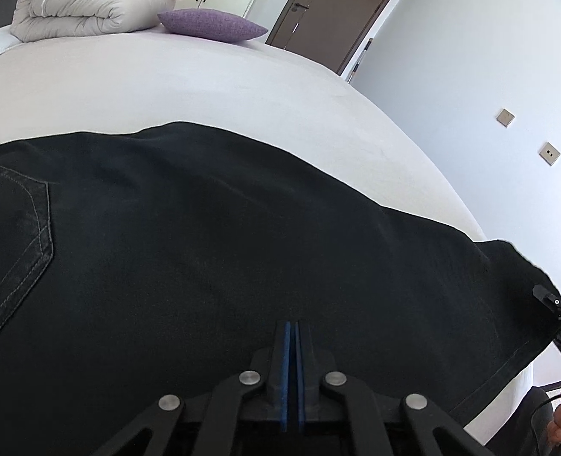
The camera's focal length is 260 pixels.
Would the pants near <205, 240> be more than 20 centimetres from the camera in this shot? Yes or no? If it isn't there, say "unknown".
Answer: no
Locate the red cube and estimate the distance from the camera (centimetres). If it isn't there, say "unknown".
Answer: unknown
